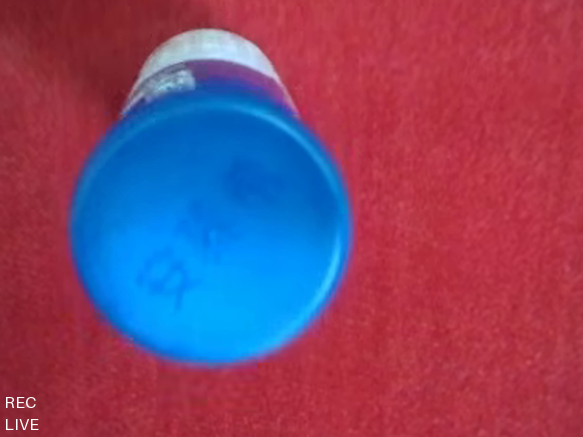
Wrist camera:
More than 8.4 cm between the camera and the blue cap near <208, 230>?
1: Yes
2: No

1

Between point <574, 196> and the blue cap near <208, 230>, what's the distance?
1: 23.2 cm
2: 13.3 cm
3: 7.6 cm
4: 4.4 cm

1

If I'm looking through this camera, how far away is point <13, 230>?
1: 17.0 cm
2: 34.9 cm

2

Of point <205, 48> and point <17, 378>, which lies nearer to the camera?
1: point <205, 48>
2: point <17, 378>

1

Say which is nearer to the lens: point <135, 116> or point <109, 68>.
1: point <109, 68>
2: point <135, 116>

2

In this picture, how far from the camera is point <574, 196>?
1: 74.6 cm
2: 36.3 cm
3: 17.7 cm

2

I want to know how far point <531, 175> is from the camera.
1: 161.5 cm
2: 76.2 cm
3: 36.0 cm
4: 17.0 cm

3

